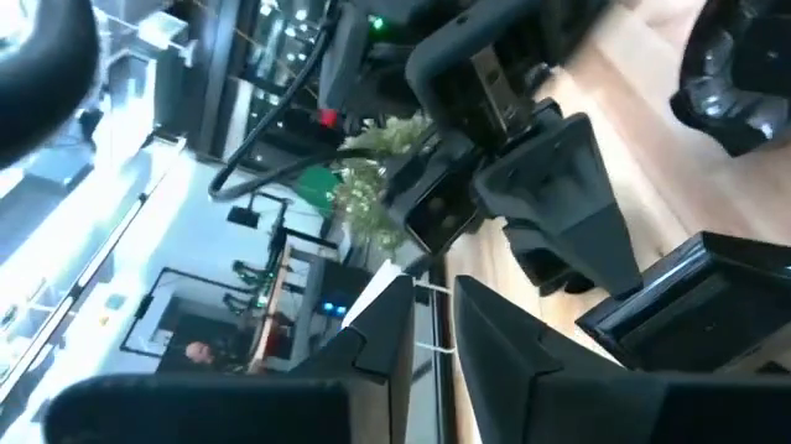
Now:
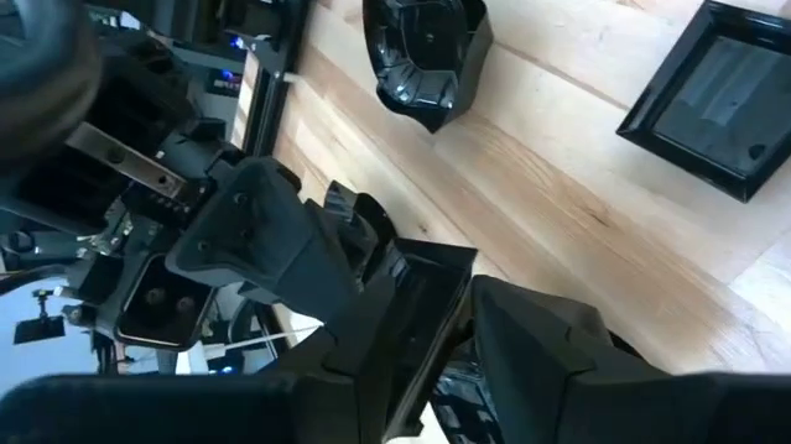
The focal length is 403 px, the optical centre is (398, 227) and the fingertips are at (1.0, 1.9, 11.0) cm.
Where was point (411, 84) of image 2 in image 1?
[727, 99]
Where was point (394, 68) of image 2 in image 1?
[714, 78]
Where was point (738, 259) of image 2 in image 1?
out of view
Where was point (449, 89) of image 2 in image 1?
[774, 116]
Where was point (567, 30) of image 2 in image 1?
out of view
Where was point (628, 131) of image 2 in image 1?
out of view
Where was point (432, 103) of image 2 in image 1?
[747, 125]
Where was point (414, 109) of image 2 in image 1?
[716, 127]
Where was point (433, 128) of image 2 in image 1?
[739, 151]
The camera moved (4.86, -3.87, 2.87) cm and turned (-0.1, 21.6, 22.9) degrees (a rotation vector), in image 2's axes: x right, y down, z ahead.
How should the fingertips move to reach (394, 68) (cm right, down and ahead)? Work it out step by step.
Same point in image 1: (714, 78)
Lens distortion: small
With the camera's turn undone = (714, 78) rotated by (0.1, -21.6, -22.9) degrees = (456, 34)
Disparity in x = 456 − 394 = 62 px
Pixels from centre = 456 − 398 = 58 px
Depth = (focal length × move right − pixels from centre × move ahead) ÷ disparity = (403 × 4.86 − 58 × 2.87) ÷ 62 = (1958.58 − 166.46) ÷ 62 = 1792.12 ÷ 62 = 28.9 cm
Right of the camera = (x − centre x) × depth ÷ focal length = (394 − 398) × 28.9 ÷ 403 = -0.3 cm
Down from the camera = (y − centre y) × depth ÷ focal length = (68 − 227) × 28.9 ÷ 403 = -11.4 cm
From the fingertips = (right, down, depth) − fingertips = (-0.3, -11.4, 28.9) − (1.0, 1.9, 11.0) = (-1.3, -13.3, 17.9) cm
If I closed now, would that point be between the fingertips? no
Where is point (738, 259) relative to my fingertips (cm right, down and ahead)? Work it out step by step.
Same point in image 1: out of view, so can't triangulate
Depth ≈ 17.2 cm
Right of the camera ≈ 14.7 cm
Down from the camera ≈ 1.4 cm
From the fingertips = (right, down, depth) − fingertips = (14.7, 1.4, 17.2) − (1.0, 1.9, 11.0) = (13.7, -0.5, 6.2) cm
If I closed now, would that point be between the fingertips? no
